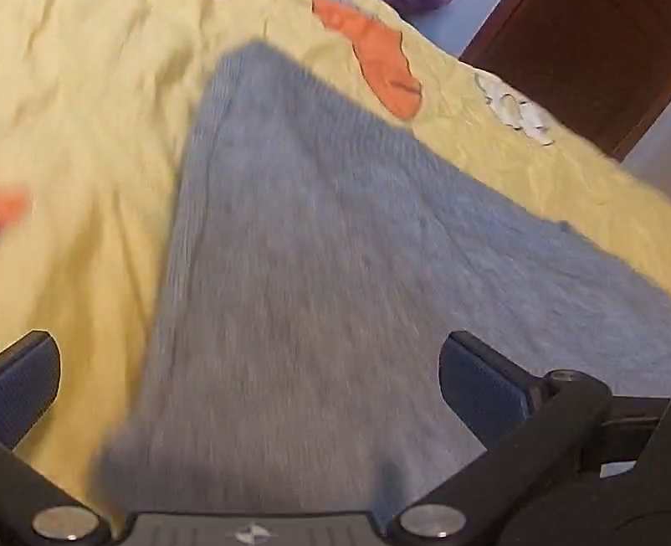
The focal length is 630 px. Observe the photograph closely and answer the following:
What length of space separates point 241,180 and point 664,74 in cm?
264.3

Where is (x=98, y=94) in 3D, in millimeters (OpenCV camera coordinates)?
(-101, -75, 246)

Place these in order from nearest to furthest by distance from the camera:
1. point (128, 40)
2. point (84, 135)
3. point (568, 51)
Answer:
point (84, 135), point (128, 40), point (568, 51)

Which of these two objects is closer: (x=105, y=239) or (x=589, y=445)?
(x=589, y=445)

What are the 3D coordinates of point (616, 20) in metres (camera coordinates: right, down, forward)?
(1.141, -0.941, 2.154)

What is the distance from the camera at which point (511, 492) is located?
72mm

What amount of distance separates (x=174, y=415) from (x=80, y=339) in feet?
0.116

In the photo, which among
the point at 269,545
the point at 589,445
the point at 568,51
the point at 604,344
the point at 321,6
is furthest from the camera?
the point at 568,51

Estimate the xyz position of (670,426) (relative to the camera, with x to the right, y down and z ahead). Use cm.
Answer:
(5.1, 2.4, 8.3)

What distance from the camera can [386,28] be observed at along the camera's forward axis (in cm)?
51.2

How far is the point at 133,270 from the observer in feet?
0.656

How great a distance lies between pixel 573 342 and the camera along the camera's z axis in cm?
30.8

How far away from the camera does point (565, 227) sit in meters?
0.458

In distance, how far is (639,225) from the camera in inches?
22.96

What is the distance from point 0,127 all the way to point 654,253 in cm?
56.5

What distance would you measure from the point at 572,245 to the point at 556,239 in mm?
22

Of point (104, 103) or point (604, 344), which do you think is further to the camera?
point (604, 344)

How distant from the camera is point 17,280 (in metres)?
0.167

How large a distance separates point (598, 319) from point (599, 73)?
7.647 ft

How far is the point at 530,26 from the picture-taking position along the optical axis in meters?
2.172

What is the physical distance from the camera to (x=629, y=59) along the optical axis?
2268 millimetres

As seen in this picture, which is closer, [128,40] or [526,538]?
[526,538]

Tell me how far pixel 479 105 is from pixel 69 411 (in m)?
0.458
